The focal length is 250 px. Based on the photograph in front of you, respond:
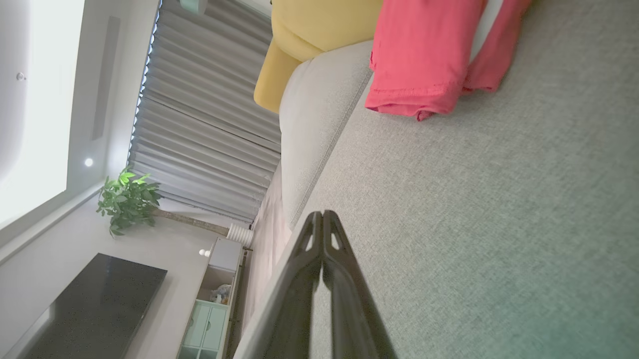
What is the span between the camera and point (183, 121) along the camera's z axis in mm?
3452

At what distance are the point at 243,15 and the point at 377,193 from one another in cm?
373.2

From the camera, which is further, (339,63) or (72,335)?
(72,335)

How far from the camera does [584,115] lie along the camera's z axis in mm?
106

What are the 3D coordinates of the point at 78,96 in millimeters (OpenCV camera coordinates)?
(-2631, -1121, 2545)

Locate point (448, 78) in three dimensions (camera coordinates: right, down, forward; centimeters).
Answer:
(8.0, -7.5, 15.0)

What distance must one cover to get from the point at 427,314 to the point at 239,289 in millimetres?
3343

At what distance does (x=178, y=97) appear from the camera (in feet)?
10.845

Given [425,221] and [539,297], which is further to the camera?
[425,221]

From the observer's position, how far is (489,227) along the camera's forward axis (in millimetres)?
129

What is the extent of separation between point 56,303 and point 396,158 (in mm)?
2979

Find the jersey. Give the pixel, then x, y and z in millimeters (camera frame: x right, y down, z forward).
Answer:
(419, 54), at (70, -102, 170)

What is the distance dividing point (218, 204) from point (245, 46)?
7.832 feet

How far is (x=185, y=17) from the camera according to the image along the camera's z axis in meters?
2.917

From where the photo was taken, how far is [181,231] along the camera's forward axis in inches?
133.68

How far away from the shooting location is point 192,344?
196.2 centimetres

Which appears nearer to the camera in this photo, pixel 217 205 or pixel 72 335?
pixel 72 335

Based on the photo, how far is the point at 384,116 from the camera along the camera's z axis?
0.885 feet
